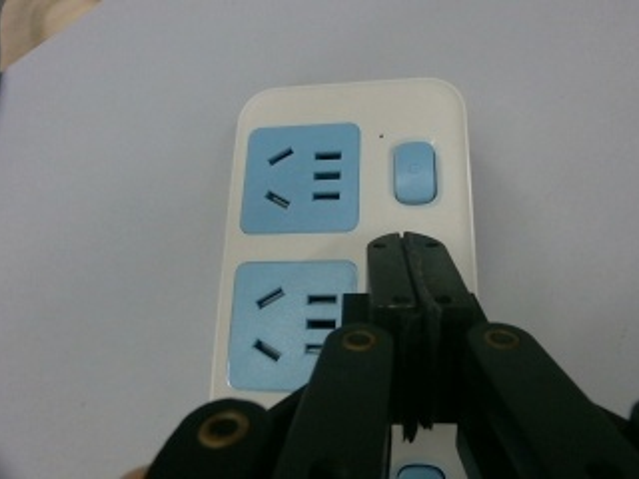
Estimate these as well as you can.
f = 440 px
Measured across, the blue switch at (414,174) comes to 1 centimeter.
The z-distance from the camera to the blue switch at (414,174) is 12 centimeters.
